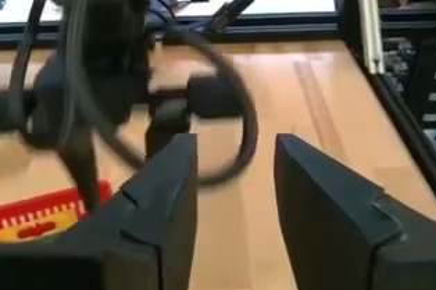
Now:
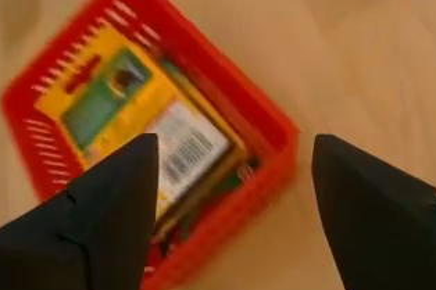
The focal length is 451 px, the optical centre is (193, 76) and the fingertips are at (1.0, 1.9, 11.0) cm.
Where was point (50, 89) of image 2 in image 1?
[9, 228]
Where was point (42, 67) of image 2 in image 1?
[16, 215]
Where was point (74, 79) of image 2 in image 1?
[28, 229]
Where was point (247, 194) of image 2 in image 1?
out of view
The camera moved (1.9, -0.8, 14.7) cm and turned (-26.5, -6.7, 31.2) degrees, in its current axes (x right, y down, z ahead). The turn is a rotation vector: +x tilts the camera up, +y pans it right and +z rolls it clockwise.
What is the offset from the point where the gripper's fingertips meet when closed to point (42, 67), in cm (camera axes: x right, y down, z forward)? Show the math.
In image 1: (16, 215)
Lens distortion: small
With the camera's turn undone = (16, 215) rotated by (26.5, 6.7, -31.2) degrees = (117, 62)
Parallax in x = 117 − 42 = 75 px
Pixels from centre = 117 − 193 = -76 px
Depth = (focal length × move right − pixels from centre × move ahead) ÷ parallax = (451 × 1.9 − (-76) × 14.7) ÷ 75 = (856.9 − (-1117.2)) ÷ 75 = 1974.1 ÷ 75 = 26.3 cm
Right of the camera = (x − centre x) × depth ÷ focal length = (42 − 193) × 26.3 ÷ 451 = -8.8 cm
Down from the camera = (y − centre y) × depth ÷ focal length = (67 − 76) × 26.3 ÷ 451 = -0.5 cm
Offset = (right, down, depth) − fingertips = (-8.8, -0.5, 26.3) − (1.0, 1.9, 11.0) = (-9.8, -2.4, 15.3) cm
Is that point where the fingertips would close? no
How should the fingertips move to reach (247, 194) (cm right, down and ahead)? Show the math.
In image 1: out of view, so can't triangulate
Depth by eye ≈ 19.4 cm
Right of the camera = (x − centre x) × depth ÷ focal length = (247 − 193) × 19.4 ÷ 451 = 2.3 cm
Down from the camera = (y − centre y) × depth ÷ focal length = (194 − 76) × 19.4 ÷ 451 = 5.1 cm
Offset = (right, down, depth) − fingertips = (2.3, 5.1, 19.4) − (1.0, 1.9, 11.0) = (1.3, 3.2, 8.4) cm
Is that point where the fingertips would close? no
